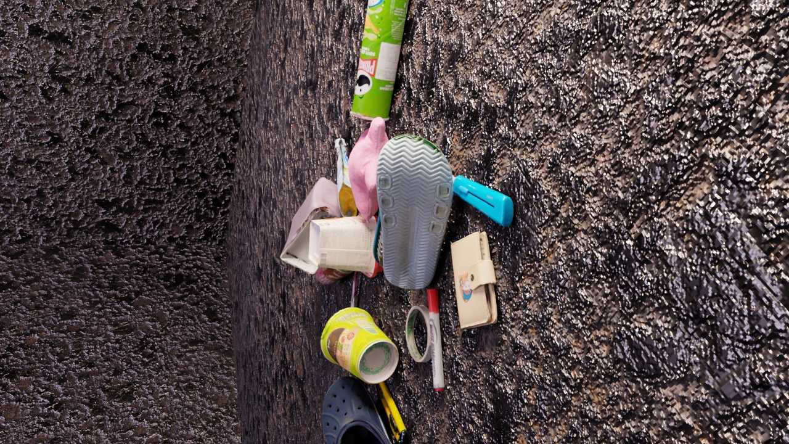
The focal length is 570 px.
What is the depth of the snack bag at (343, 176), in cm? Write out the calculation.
Opposite edges: (336, 138), (350, 216)
Real size across the line of sight: about 16.2 cm
Size in the image = sqrt((350 - 336)^2 + (216 - 138)^2) = 79 px
Depth = focal length * real size / size in the image = 570 * 16.2 / 79 = 116.9 cm
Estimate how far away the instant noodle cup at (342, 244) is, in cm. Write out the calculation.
Opposite edges: (309, 243), (373, 243)
Real size across the line of sight: about 11.9 cm
Size in the image = 373 - 309 = 64 px
Depth = focal length * real size / size in the image = 570 * 11.9 / 64 = 106.0 cm
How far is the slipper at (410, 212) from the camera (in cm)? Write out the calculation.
Opposite edges: (414, 136), (414, 289)
Real size across the line of sight: about 21.9 cm
Size in the image = 289 - 136 = 153 px
Depth = focal length * real size / size in the image = 570 * 21.9 / 153 = 81.6 cm
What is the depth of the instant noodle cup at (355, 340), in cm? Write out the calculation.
Opposite edges: (325, 324), (396, 367)
Real size across the line of sight: about 14.5 cm
Size in the image = sqrt((396 - 325)^2 + (367 - 324)^2) = 83 px
Depth = focal length * real size / size in the image = 570 * 14.5 / 83 = 99.6 cm
